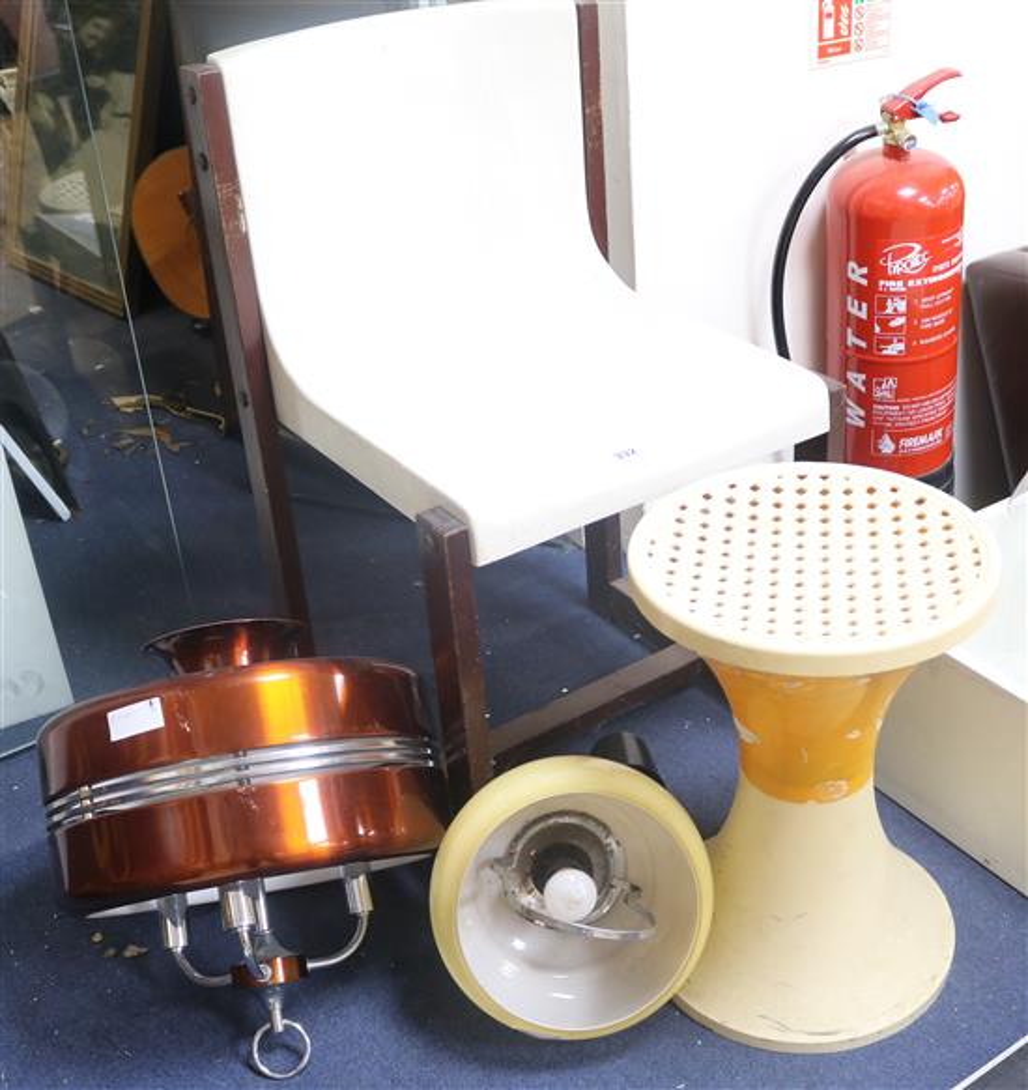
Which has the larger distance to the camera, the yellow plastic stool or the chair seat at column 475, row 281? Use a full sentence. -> Of the yellow plastic stool and the chair seat at column 475, row 281, the one sitting further away is the chair seat.
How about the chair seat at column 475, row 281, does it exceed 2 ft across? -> Nope.
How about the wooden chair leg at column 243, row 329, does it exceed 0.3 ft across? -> Nope.
